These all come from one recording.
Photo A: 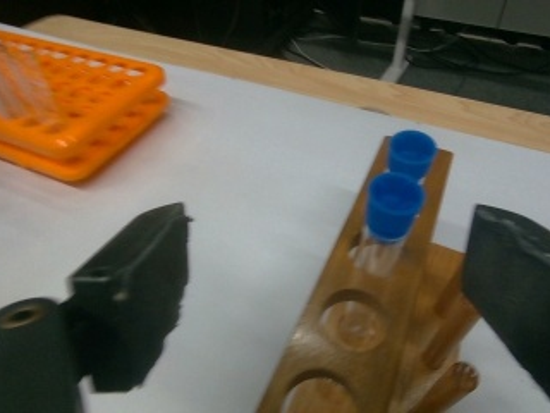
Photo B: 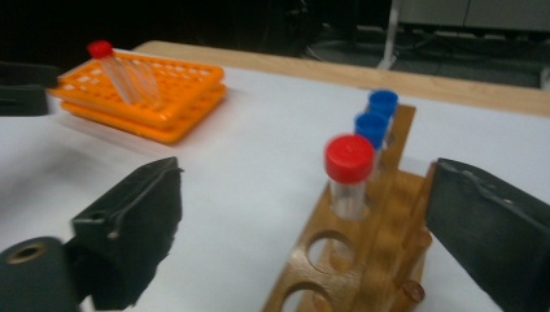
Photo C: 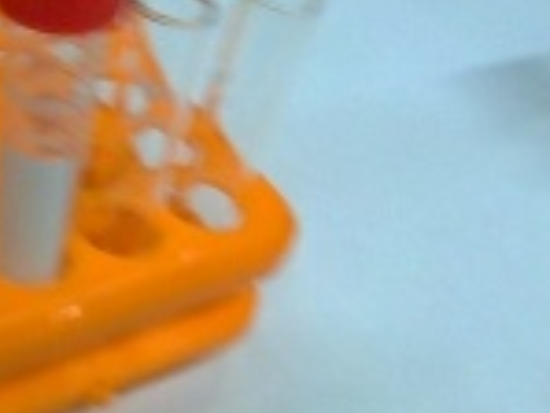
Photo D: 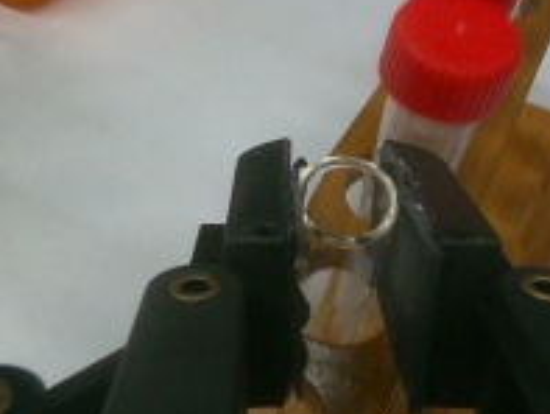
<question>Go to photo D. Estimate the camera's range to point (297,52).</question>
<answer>Estimated at 30.0 centimetres.</answer>
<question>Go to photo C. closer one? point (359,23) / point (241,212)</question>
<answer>The nearer one is point (241,212).</answer>
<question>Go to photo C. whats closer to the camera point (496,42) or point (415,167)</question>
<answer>Going with point (415,167).</answer>
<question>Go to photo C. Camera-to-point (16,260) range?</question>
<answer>About 14.9 centimetres.</answer>
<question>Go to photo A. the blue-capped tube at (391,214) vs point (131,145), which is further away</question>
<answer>Probably point (131,145).</answer>
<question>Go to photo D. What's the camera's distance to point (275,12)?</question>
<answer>It's about 32.1 centimetres away.</answer>
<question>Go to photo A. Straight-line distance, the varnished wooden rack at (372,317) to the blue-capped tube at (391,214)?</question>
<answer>About 4.6 centimetres.</answer>
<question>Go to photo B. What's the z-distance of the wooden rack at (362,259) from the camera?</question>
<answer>About 13.1 centimetres.</answer>
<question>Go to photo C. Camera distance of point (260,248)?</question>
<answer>Roughly 18.5 centimetres.</answer>
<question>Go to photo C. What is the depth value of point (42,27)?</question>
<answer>The camera is 10.9 centimetres from point (42,27).</answer>
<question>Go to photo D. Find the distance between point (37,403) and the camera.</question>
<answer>The camera is 5.9 centimetres from point (37,403).</answer>
